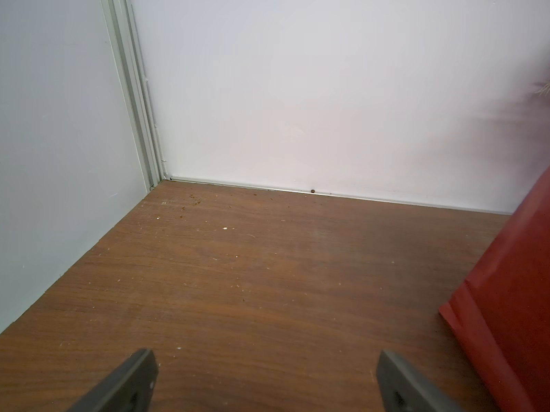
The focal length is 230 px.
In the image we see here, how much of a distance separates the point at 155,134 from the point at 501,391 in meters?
0.554

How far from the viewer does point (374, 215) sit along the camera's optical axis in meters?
0.388

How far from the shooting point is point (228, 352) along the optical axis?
0.191m

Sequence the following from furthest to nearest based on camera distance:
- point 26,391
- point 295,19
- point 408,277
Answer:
point 295,19 → point 408,277 → point 26,391

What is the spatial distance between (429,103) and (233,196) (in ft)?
1.189

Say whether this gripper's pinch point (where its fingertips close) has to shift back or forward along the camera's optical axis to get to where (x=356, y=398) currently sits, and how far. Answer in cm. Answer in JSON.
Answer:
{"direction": "forward", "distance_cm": 7.9}

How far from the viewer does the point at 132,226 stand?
324 mm

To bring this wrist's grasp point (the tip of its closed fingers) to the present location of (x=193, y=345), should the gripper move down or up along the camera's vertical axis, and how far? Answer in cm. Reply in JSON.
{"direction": "down", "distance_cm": 5.9}

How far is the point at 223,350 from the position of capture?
19.2 centimetres

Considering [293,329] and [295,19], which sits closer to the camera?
[293,329]

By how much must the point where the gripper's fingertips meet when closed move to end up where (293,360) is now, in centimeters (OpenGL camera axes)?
(2.1, -6.7, -9.8)

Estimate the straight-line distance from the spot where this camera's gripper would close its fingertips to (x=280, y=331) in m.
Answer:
0.132

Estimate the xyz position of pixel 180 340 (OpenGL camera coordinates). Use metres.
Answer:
(-0.084, -0.112, -0.195)

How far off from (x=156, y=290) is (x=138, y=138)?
0.965ft

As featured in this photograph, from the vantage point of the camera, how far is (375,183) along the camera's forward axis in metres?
0.475

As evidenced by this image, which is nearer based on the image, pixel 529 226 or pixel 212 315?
pixel 529 226

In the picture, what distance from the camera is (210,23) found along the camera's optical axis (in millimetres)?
371

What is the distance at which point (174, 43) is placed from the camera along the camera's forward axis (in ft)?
1.269

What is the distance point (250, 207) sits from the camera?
0.380 m

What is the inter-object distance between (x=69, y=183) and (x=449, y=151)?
61.4 centimetres

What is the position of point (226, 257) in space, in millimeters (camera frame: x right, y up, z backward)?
(-61, -62, -283)

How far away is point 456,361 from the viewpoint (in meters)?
0.202

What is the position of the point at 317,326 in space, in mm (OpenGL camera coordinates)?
(40, -109, -218)

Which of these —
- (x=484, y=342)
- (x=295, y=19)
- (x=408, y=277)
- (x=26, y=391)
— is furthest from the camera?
(x=295, y=19)

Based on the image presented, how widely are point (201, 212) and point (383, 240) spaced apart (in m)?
0.276

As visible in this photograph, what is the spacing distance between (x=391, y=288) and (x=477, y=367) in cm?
9.0
